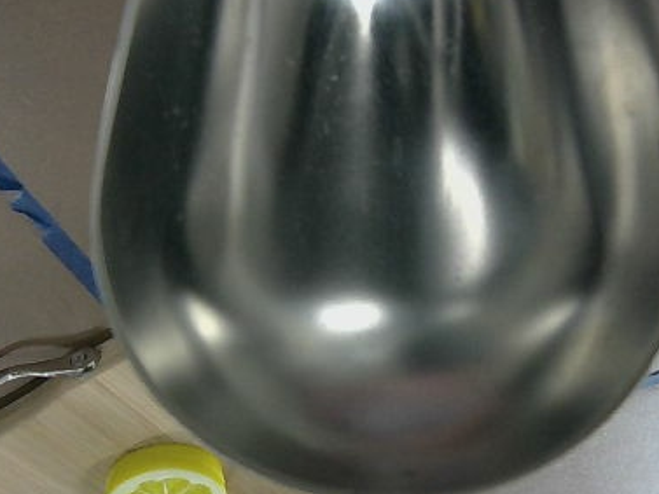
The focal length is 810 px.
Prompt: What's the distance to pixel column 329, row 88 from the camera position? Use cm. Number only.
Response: 14.3

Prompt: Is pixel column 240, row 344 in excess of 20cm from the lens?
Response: No

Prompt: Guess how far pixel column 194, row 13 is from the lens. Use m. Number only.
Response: 0.149

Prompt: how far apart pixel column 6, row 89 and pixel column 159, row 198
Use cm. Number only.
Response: 17.3

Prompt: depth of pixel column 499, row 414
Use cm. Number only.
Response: 13.1

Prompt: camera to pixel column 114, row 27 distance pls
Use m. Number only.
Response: 0.272

